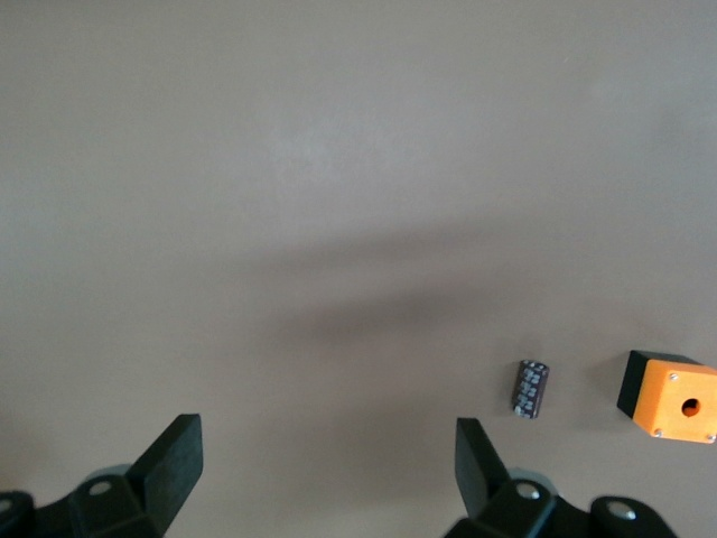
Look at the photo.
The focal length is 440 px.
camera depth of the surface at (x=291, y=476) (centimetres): 53.7
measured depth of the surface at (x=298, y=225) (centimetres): 48.0
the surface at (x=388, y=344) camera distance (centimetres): 50.7
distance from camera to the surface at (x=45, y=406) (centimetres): 51.4
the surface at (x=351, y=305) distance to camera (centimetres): 49.7
